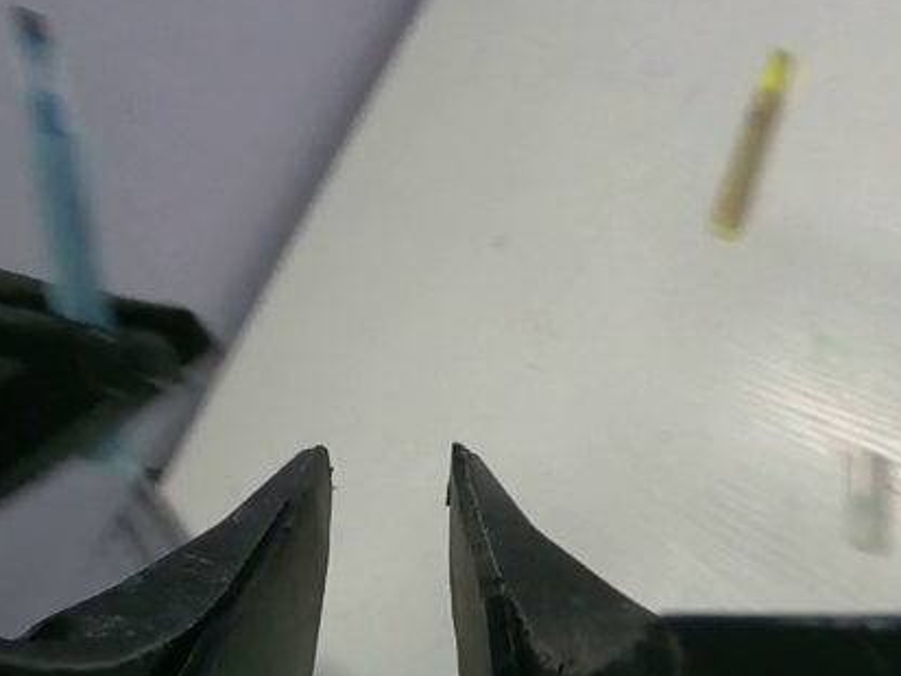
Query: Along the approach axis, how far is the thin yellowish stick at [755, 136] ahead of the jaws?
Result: Approximately 0.298 metres.
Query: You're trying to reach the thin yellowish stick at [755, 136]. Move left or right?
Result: Right.
